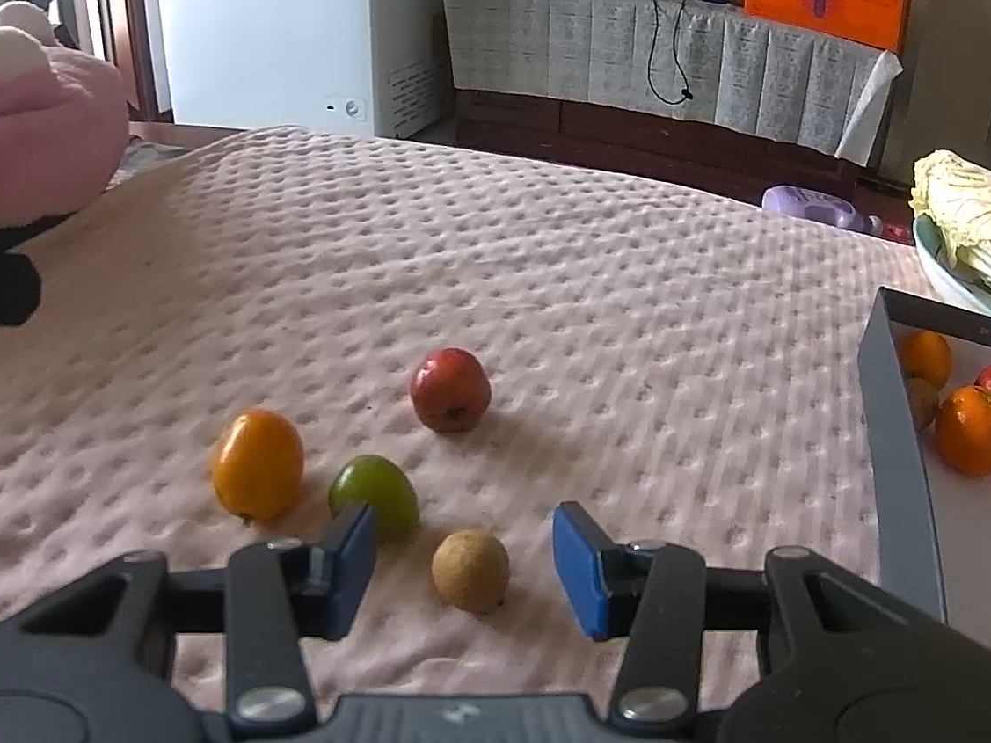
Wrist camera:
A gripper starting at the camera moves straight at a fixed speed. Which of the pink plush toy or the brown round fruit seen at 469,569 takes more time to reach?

the pink plush toy

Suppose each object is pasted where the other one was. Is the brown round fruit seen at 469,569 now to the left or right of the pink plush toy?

left

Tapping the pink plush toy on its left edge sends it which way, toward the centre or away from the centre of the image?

toward the centre

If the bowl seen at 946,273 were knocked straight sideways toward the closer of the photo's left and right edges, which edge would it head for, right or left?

right

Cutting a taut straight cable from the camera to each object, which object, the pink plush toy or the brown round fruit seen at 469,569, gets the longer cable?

the pink plush toy

